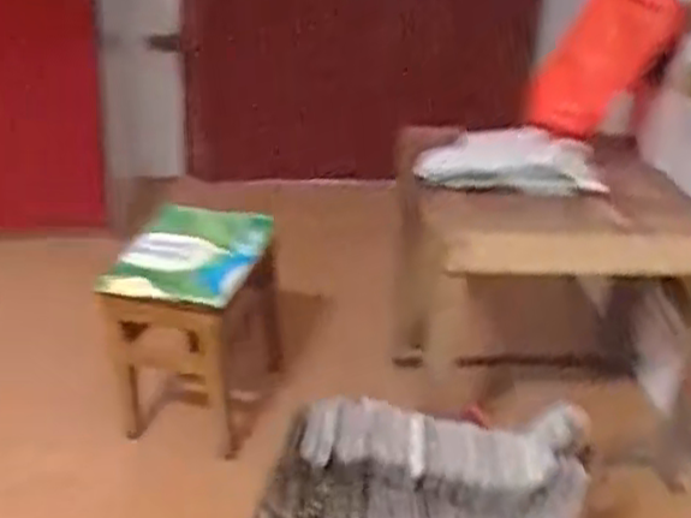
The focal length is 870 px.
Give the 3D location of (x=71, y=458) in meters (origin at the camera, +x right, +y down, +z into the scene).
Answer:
(-0.480, 0.350, 1.536)

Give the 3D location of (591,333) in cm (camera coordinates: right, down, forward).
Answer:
(51.0, 15.4, 181.9)

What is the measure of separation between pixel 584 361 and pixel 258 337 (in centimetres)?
69.4

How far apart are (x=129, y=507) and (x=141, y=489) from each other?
3.5cm

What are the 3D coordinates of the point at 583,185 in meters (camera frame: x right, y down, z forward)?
(0.390, -0.120, 1.433)

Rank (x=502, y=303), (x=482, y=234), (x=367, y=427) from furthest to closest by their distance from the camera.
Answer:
(x=502, y=303), (x=482, y=234), (x=367, y=427)

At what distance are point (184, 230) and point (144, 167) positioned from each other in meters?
1.285

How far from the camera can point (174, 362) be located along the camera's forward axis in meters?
1.567

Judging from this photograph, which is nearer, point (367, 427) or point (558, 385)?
point (367, 427)

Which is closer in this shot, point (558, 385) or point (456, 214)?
point (456, 214)

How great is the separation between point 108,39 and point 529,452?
4.716 feet

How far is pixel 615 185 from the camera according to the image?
140.4 cm

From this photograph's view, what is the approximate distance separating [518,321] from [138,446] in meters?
0.802

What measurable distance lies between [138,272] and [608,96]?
0.907 meters

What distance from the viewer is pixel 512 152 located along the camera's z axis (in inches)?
58.31

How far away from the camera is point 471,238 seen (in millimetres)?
1473

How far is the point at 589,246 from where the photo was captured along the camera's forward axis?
4.695 feet

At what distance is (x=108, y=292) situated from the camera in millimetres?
1493

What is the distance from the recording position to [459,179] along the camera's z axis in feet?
4.832

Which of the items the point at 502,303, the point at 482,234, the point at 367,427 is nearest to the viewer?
the point at 367,427

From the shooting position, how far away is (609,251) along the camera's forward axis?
1.426 metres

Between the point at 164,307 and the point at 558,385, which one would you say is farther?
the point at 558,385

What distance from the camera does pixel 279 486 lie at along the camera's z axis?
49.51 inches
